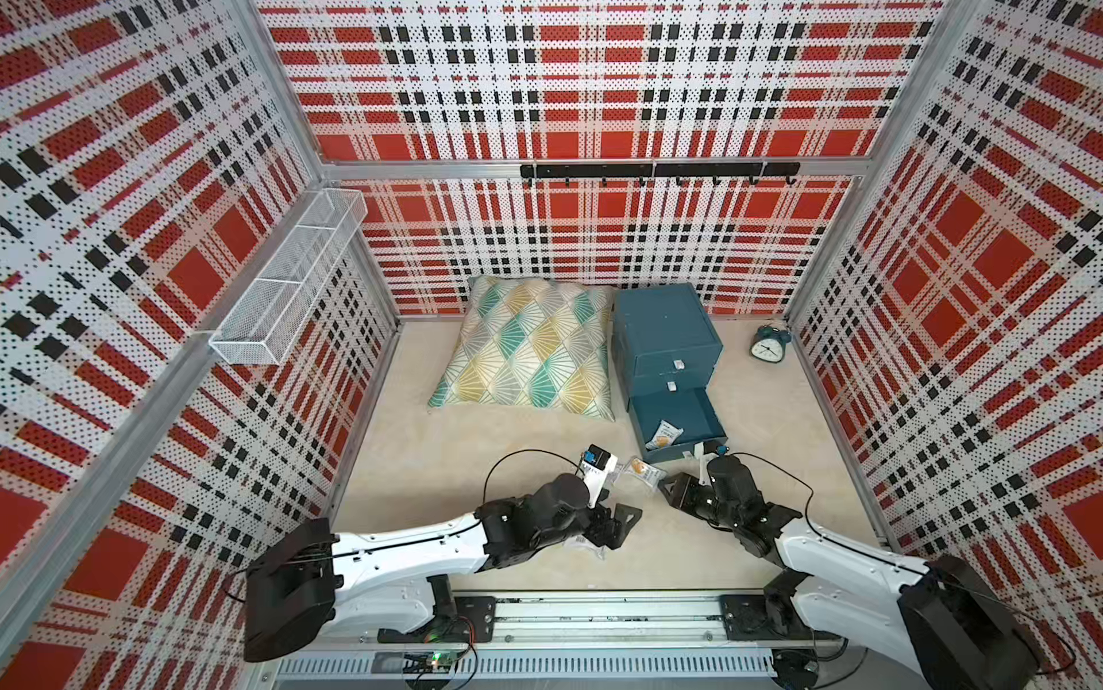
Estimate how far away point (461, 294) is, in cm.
125.0
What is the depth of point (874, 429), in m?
0.95
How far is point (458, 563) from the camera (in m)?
0.52
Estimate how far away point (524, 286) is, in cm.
108.2
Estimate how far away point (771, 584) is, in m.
0.68
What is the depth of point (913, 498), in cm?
84.1
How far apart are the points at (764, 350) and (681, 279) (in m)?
0.30
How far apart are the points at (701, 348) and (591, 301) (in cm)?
32.6
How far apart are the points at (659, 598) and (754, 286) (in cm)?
86.5
